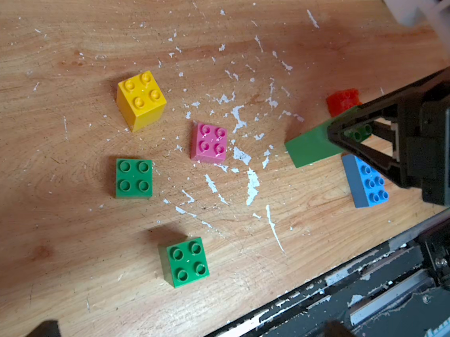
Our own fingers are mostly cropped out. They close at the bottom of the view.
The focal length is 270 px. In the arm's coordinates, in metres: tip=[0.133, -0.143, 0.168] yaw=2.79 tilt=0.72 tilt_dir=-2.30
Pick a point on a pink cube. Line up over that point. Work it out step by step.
Pink cube: pixel (210, 143)
Where the gripper would land: (135, 277)
Gap right in the image ≈ 0.065 m
Gap up in the image ≈ 0.119 m
Image right, in the arm's axes = (cos(yaw), sin(yaw)) = (cos(2.79), sin(2.79)) = (-0.939, 0.344)
Image up, in the arm's axes = (-sin(yaw), cos(yaw)) = (-0.344, -0.939)
Move = gap right × image right + gap up × image up = 0.065 × (-0.939, 0.344) + 0.119 × (-0.344, -0.939) = (-0.102, -0.089) m
Target = tip + move = (0.133, -0.143) + (-0.102, -0.089) = (0.031, -0.232) m
Length of the move = √((-0.102)² + (-0.089)²) = 0.135 m
Lined up already (within 0.02 m)? 0.135 ≥ 0.02, so no
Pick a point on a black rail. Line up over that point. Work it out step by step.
Black rail: pixel (278, 336)
Where the gripper would land: (135, 277)
Gap right in the image ≈ 0.145 m
Gap up in the image ≈ -0.060 m
Image right, in the arm's axes = (cos(yaw), sin(yaw)) = (cos(2.79), sin(2.79)) = (-0.939, 0.344)
Image up, in the arm's axes = (-sin(yaw), cos(yaw)) = (-0.344, -0.939)
Move = gap right × image right + gap up × image up = 0.145 × (-0.939, 0.344) + (-0.060) × (-0.344, -0.939) = (-0.116, 0.106) m
Target = tip + move = (0.133, -0.143) + (-0.116, 0.106) = (0.017, -0.037) m
Length of the move = √((-0.116)² + 0.106²) = 0.157 m
Lined up already (within 0.02 m)? 0.157 ≥ 0.02, so no
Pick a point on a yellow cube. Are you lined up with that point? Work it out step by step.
Yellow cube: pixel (141, 99)
Where the gripper would land: (135, 277)
Gap right in the image ≈ -0.006 m, after correcting for the viewing angle (in raw pixels, the point is right of the landing spot)
Gap up in the image ≈ 0.141 m
Image right, in the arm's axes = (cos(yaw), sin(yaw)) = (cos(2.79), sin(2.79)) = (-0.939, 0.344)
Image up, in the arm's axes = (-sin(yaw), cos(yaw)) = (-0.344, -0.939)
Move = gap right × image right + gap up × image up = -0.006 × (-0.939, 0.344) + 0.141 × (-0.344, -0.939) = (-0.043, -0.134) m
Target = tip + move = (0.133, -0.143) + (-0.043, -0.134) = (0.090, -0.277) m
Length of the move = √((-0.043)² + (-0.134)²) = 0.141 m
Lined up (within 0.02 m)? 0.141 ≥ 0.02, so no
